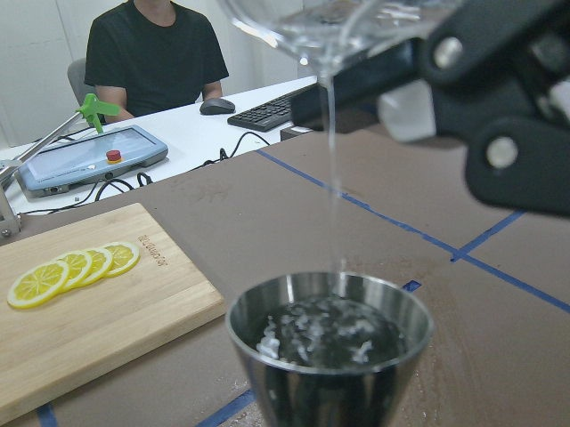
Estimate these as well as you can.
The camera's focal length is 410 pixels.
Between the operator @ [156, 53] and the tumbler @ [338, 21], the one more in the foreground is the tumbler.
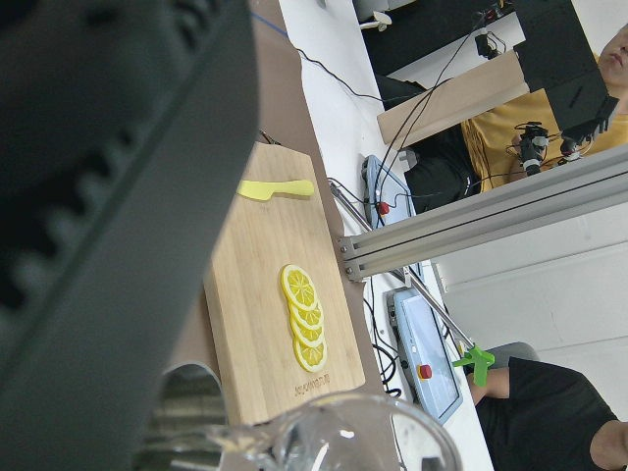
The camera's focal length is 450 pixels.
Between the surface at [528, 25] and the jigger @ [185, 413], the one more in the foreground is the jigger @ [185, 413].
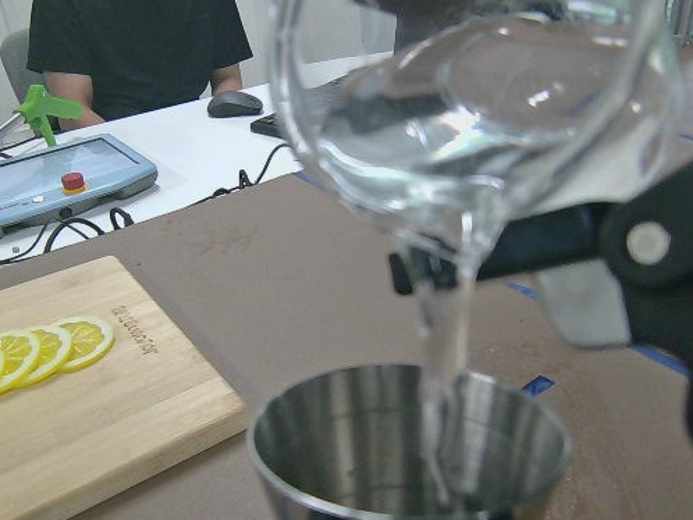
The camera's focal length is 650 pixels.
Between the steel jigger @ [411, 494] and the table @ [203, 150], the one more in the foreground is the steel jigger.
